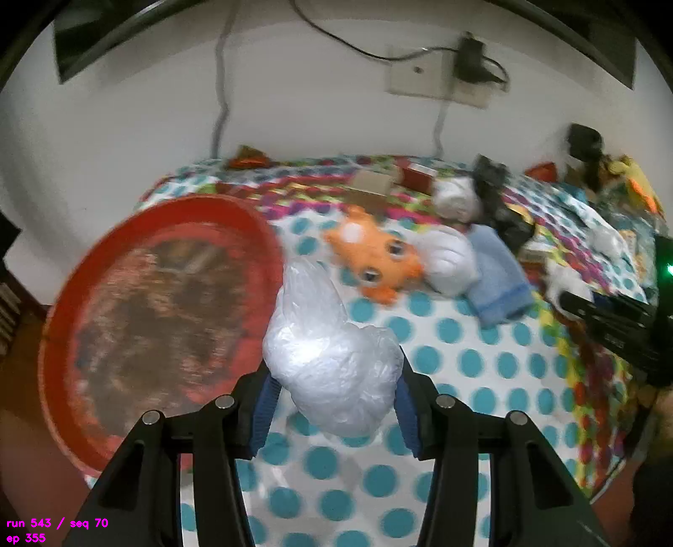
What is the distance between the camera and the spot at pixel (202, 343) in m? 0.202 m
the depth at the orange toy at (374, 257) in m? 0.202 m
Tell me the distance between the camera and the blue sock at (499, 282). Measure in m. 0.199 m
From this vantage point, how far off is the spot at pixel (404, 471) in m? 0.139 m
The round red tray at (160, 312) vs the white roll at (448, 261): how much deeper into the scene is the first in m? 0.029 m
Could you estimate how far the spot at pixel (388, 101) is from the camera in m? 0.319 m
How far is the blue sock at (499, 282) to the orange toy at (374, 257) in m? 0.117 m
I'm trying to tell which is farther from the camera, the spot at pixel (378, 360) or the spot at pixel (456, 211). the spot at pixel (456, 211)
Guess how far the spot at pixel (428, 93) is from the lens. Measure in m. 0.297 m
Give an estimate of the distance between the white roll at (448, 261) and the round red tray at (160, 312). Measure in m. 0.276 m
